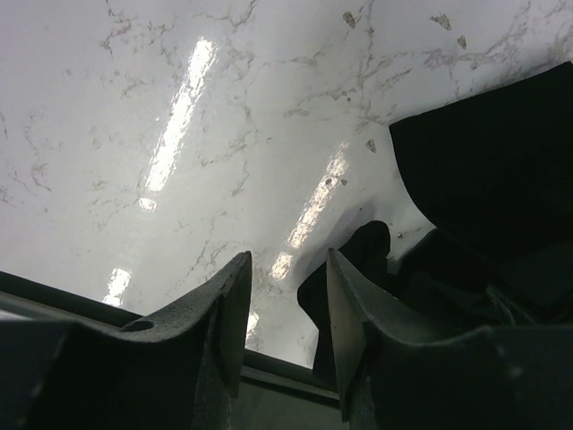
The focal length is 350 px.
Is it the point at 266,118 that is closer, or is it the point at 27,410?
the point at 27,410

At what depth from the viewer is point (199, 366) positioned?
6.6 centimetres

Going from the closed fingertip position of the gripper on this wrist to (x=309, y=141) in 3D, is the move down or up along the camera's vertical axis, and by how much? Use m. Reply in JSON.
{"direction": "up", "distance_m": 0.073}

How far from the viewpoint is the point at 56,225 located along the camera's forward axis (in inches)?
10.38

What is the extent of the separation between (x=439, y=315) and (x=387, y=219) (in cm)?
9.0

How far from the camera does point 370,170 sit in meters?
0.268

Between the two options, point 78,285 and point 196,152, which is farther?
point 78,285

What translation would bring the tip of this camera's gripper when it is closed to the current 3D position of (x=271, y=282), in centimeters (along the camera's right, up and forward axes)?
(-1.5, -3.9, 15.3)

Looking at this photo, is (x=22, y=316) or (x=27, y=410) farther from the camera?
(x=22, y=316)

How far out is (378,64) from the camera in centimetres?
23.7

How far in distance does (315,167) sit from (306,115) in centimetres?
3.9

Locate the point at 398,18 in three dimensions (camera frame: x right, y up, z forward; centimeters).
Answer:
(7.0, 12.9, 22.7)

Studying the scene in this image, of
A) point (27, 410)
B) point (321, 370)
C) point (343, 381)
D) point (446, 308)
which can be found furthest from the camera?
point (321, 370)

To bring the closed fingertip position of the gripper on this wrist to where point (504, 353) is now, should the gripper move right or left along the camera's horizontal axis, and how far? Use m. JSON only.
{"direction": "right", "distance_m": 0.021}

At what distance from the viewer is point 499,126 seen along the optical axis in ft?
0.830

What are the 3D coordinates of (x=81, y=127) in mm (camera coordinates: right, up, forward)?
(-143, 60, 237)

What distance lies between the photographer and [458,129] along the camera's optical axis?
255mm

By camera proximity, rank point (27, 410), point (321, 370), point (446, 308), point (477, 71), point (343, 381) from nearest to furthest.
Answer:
point (27, 410) → point (343, 381) → point (477, 71) → point (446, 308) → point (321, 370)

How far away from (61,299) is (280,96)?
246 mm

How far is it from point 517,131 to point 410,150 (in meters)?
0.077

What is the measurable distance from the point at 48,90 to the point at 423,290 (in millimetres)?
300

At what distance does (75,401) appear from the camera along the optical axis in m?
0.035

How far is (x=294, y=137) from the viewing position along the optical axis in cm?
25.3

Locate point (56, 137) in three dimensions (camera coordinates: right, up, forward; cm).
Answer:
(-16.1, 5.4, 23.8)

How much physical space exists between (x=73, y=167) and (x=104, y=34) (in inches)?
3.67

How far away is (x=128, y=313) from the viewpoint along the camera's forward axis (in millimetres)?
303

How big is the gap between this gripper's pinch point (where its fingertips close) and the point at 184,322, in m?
0.076
